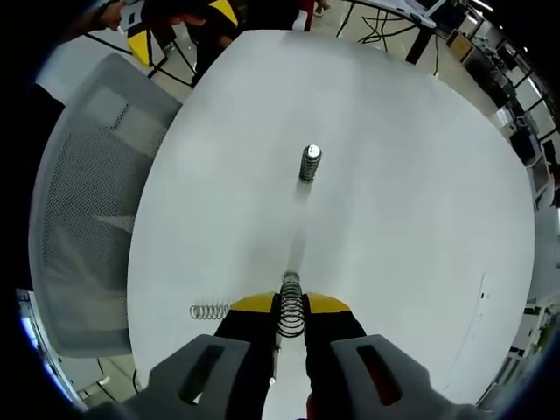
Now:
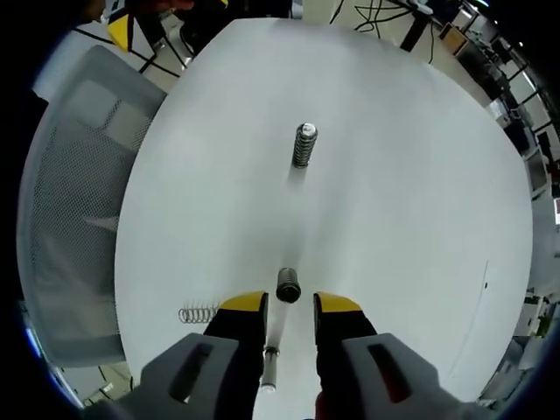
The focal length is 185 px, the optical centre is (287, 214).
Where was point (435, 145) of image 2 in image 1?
[435, 157]
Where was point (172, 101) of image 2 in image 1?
[186, 111]
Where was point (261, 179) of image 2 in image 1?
[270, 190]
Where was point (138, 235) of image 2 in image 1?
[154, 237]
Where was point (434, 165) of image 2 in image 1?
[434, 177]
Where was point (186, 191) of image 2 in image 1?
[201, 198]
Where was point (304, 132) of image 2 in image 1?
[310, 154]
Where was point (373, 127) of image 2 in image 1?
[375, 141]
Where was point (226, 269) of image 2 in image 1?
[236, 270]
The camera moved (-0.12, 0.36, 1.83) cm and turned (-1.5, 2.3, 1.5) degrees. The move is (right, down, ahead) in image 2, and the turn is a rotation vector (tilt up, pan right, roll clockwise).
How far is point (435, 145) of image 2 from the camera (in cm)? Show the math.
Same point in image 1: (435, 157)
Lens distortion: too large to triangulate
Depth ~ 19.0 cm
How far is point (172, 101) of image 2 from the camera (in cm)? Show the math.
Same point in image 1: (186, 111)
Lens distortion: too large to triangulate
Depth ~ 18.7 cm
